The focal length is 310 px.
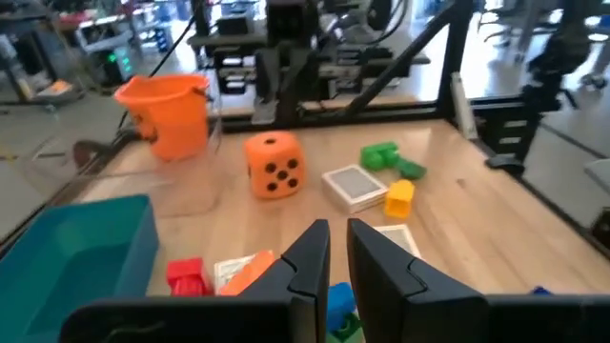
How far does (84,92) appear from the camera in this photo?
12.938ft

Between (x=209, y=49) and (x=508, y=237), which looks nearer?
(x=508, y=237)

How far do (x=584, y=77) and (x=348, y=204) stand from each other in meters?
4.016

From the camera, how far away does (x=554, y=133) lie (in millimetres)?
2305

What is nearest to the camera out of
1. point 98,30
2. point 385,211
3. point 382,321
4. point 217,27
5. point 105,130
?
point 382,321

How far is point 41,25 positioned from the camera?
11.989ft

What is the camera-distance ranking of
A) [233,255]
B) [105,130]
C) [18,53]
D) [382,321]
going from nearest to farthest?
[382,321]
[233,255]
[105,130]
[18,53]

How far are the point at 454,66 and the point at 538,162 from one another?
1.782 meters

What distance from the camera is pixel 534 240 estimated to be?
0.375m

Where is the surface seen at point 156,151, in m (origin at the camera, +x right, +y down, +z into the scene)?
(-0.285, -0.045, 0.581)

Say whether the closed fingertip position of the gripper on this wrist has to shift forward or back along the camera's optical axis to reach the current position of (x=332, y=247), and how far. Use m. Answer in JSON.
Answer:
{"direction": "forward", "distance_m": 0.277}

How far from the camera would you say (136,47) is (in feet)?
14.585

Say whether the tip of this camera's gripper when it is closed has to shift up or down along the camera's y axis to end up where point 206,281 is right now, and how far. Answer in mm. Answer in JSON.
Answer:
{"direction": "down", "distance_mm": 87}

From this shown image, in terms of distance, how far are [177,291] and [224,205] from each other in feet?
0.676

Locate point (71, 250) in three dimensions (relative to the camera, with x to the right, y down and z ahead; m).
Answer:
(-0.301, 0.096, 0.390)

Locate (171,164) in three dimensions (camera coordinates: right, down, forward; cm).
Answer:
(-26.1, -2.0, 58.8)

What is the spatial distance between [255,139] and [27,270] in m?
0.310

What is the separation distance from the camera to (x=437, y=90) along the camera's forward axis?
688 millimetres

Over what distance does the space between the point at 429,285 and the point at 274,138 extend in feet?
1.413

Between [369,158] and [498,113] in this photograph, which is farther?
[498,113]

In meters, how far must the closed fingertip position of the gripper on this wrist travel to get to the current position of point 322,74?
0.295

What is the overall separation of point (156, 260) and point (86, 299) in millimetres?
79

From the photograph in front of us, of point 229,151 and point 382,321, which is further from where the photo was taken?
point 229,151

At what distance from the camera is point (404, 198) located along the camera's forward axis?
1.357ft

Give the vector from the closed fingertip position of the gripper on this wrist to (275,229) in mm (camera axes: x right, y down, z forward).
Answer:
(-53, 55, 310)

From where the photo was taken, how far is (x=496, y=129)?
724 millimetres

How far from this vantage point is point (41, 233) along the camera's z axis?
0.357m
